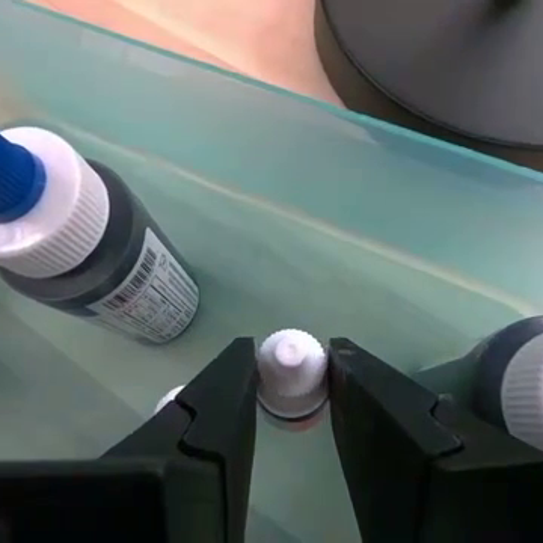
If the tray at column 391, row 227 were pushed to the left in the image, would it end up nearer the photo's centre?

Yes

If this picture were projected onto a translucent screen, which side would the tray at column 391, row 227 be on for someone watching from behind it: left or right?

Left

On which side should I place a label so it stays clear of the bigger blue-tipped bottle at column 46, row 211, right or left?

Right

